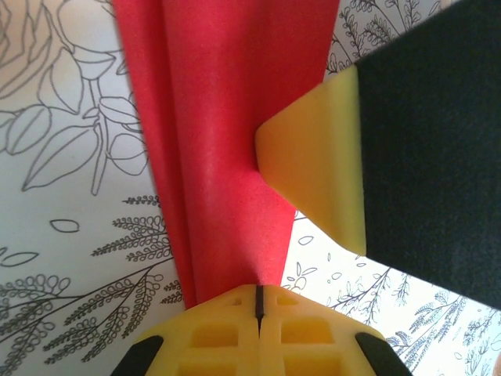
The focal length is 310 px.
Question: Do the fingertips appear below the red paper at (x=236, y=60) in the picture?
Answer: yes

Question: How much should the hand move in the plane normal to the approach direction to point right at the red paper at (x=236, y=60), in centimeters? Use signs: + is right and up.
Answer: (-1, 7)

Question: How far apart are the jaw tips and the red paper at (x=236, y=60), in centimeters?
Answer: 7

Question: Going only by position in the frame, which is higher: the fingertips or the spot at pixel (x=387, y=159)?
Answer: the spot at pixel (x=387, y=159)

